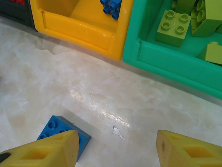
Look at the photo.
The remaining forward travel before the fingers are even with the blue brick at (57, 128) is 53 mm.
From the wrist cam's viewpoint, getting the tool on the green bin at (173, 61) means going up.
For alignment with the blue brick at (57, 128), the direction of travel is left.
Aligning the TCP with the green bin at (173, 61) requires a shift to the right.
